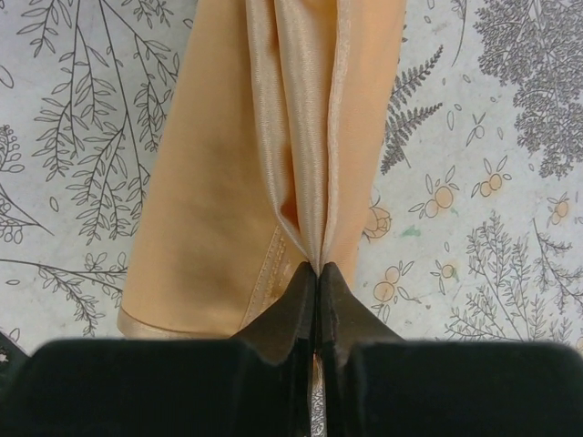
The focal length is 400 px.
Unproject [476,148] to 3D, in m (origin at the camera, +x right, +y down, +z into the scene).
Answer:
(0.103, -0.039, 0.212)

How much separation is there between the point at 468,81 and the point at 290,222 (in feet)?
0.455

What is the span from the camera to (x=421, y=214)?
208 mm

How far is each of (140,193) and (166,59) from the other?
0.179ft

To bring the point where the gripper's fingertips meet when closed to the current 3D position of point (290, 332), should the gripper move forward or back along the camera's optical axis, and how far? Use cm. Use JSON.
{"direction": "back", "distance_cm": 6.8}

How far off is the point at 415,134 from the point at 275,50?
9.7 centimetres

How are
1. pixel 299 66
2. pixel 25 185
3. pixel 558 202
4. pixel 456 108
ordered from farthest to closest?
pixel 558 202
pixel 456 108
pixel 25 185
pixel 299 66

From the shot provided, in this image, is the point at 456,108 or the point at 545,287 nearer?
the point at 456,108

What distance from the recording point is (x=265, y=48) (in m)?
0.133

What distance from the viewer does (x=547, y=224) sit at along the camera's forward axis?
0.237 metres

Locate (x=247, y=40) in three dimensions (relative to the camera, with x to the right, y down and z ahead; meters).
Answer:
(-0.016, -0.067, 0.150)

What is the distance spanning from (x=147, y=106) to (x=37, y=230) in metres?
0.064

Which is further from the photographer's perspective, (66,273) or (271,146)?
(66,273)

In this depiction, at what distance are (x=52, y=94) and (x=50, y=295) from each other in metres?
0.078

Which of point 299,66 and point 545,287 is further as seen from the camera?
point 545,287

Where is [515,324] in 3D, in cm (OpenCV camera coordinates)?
(14.5, 6.9, 24.3)

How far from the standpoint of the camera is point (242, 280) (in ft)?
0.535

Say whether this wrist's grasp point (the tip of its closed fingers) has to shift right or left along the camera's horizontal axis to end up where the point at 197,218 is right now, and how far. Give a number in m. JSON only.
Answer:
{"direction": "left", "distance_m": 0.047}

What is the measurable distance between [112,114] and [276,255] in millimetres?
84

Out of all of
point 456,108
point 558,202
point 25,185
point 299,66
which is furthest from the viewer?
point 558,202

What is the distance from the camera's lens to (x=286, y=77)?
0.128 metres

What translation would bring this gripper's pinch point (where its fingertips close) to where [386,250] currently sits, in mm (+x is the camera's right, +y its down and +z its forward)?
(40, -3, 56)

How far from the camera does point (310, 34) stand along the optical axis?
0.411ft

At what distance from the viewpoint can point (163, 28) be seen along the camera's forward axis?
0.520 feet

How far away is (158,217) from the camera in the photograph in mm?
157

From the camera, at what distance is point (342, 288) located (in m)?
0.112

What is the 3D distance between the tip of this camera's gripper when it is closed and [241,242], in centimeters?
3.4
